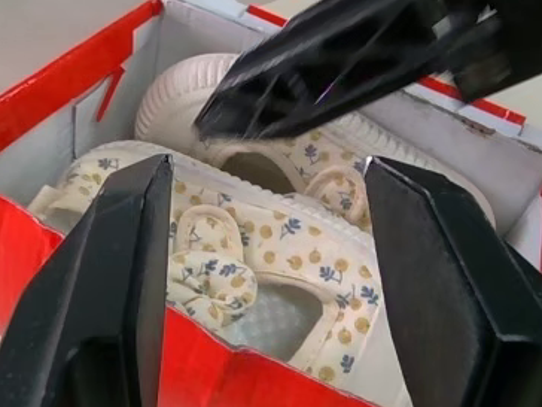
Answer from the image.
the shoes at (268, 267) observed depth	0.207 m
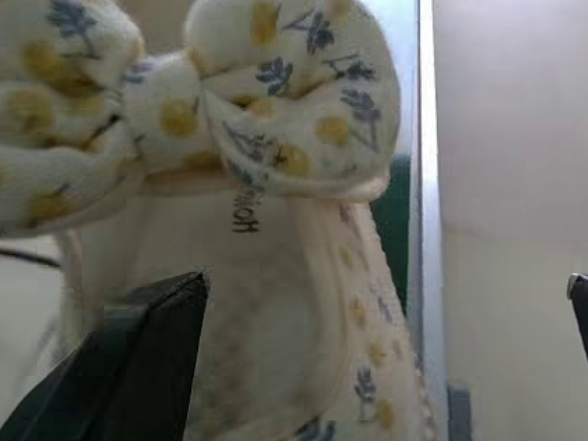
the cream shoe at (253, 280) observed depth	0.116 m
